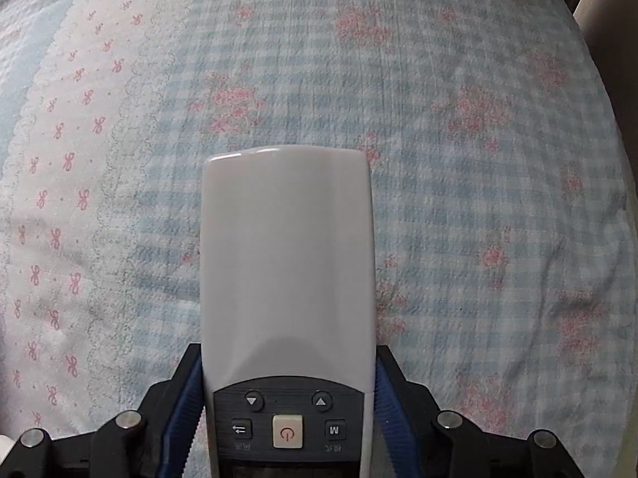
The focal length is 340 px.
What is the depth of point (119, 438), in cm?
6.7
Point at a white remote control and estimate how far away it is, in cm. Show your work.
Location: (287, 265)
Edge pixels: (201, 351), (374, 351)
Size in pixels = 374 - 201 = 173 px
Physical size ~ 5.4 cm
Depth = focal length * physical size / size in pixels = 340 * 5.4 / 173 = 10.6 cm
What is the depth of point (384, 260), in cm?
19.6
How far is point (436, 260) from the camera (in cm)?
19.2
